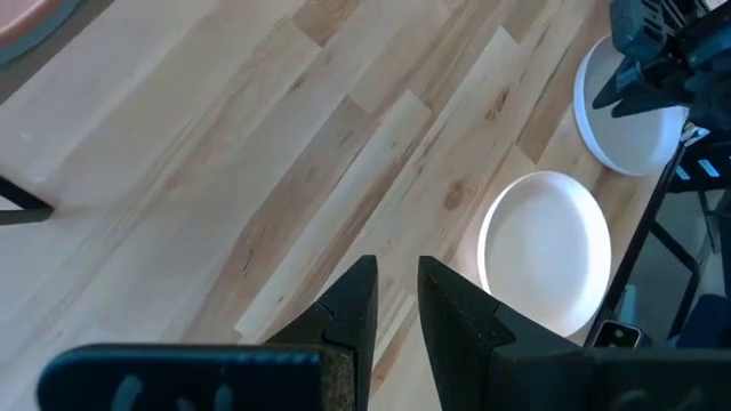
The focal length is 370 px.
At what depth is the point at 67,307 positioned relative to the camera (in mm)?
270

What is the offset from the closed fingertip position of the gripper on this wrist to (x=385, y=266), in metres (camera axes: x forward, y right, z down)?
(0.252, 0.007, 0.037)

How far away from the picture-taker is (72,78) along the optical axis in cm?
27.8

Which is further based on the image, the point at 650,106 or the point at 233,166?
the point at 650,106

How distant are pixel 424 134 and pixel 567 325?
0.277 meters

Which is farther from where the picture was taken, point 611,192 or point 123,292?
point 611,192

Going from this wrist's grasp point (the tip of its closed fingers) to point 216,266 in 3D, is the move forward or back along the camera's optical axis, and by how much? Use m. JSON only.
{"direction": "forward", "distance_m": 0.198}

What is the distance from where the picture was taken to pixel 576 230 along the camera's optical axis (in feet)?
1.476

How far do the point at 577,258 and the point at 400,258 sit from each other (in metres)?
0.238

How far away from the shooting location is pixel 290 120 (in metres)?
0.335

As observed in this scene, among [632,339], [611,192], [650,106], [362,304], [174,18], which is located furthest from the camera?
[611,192]

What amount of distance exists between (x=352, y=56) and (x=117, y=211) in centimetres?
24.6

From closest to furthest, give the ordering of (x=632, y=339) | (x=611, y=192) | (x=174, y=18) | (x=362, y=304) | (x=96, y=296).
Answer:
(x=362, y=304)
(x=96, y=296)
(x=174, y=18)
(x=632, y=339)
(x=611, y=192)

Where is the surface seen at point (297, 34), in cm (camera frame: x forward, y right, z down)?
(34.0, -6.5, -16.1)

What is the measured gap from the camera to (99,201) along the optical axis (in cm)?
28.0

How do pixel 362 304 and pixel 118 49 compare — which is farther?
pixel 118 49

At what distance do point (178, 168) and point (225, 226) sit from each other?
0.060 m

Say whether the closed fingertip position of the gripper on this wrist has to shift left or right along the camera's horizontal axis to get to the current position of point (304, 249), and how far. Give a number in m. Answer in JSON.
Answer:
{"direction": "left", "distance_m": 0.067}

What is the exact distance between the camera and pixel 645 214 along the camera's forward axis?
0.500 m

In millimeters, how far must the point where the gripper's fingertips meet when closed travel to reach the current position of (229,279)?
241

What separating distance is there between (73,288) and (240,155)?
0.519 ft

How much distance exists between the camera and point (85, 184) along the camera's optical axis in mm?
277

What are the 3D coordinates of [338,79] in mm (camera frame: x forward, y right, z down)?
(353, -28, -124)

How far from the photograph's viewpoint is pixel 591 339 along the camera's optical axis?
44.5 centimetres

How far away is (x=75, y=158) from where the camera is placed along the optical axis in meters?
0.276

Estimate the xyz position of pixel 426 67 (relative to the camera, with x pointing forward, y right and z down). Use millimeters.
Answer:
(388, 62, -148)

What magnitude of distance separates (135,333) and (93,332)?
2.8cm
